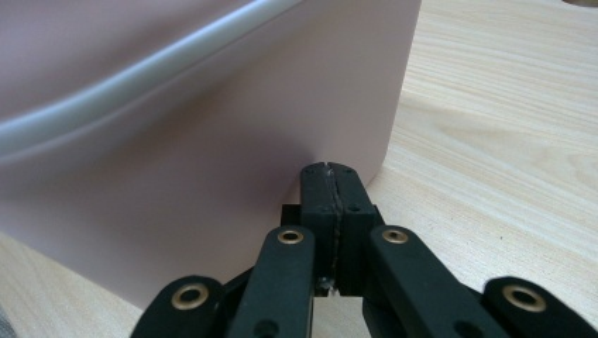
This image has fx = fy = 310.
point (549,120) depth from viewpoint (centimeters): 20.9
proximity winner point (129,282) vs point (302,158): point (129,282)
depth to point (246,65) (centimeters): 6.4
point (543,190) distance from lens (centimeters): 17.3
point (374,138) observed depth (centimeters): 15.7
